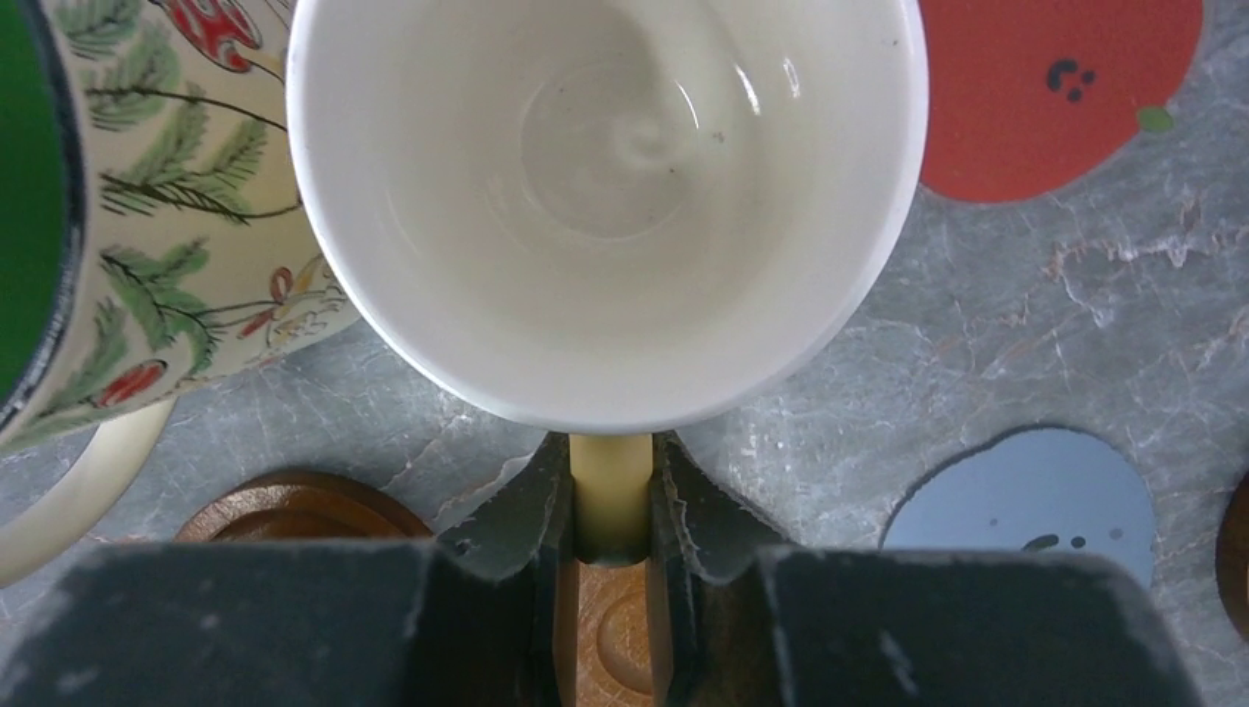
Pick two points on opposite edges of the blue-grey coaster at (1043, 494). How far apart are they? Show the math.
Real span ≈ 6.9 cm
Edges: (926, 481), (1153, 515)
Apparent span = √((1153 − 926)² + (515 − 481)²) = 230 px
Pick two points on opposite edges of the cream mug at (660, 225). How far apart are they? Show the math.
Real span ≈ 7.6 cm
Edges: (312, 225), (902, 225)
Apparent span = 902 − 312 = 590 px
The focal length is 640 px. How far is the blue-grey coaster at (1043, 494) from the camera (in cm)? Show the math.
Distance = focal length × real span / apparent span = 640 × 6.9 / 230 = 19.2 cm
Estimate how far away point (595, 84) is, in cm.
11.7
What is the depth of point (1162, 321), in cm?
18.4
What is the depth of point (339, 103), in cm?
8.4
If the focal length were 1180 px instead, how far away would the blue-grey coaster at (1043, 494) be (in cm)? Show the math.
Distance = focal length × real span / apparent span = 1180 × 6.9 / 230 = 35.4 cm
